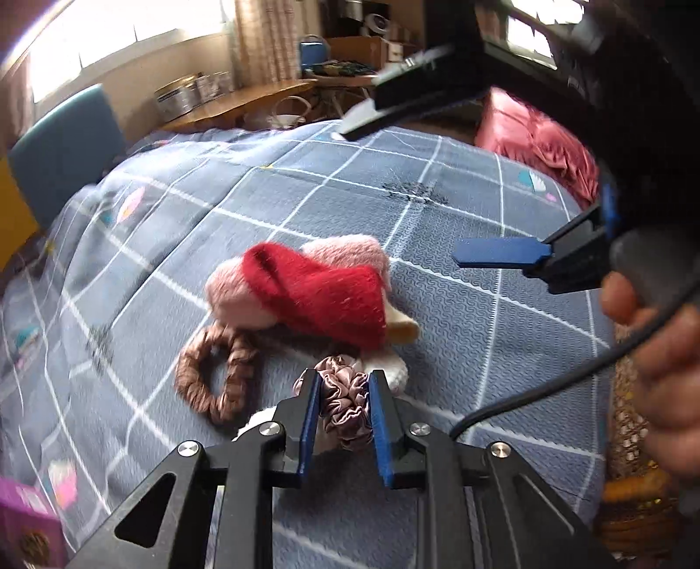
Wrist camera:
Q1. Distance of the surface at (540, 170) from the lens in centimetres? No need to be exact. Answer in a sentence.
A1. Its depth is about 55 cm.

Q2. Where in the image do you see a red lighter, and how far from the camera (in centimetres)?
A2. I don't see a red lighter.

Q3. Can the camera see the mauve scrunchie right now?
A3. Yes

